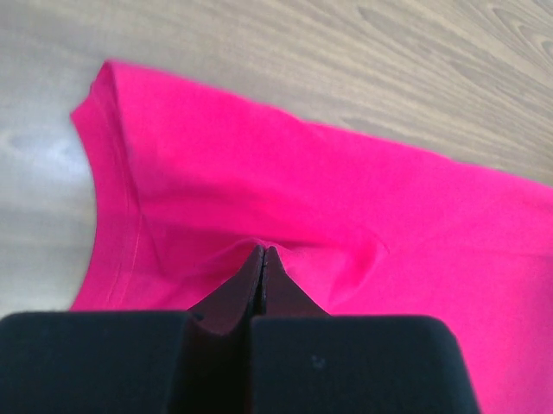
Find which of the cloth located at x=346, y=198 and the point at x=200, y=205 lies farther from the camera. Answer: cloth located at x=346, y=198
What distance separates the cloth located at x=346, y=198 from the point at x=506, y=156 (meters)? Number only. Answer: 0.23
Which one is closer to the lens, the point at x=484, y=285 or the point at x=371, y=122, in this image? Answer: point at x=371, y=122
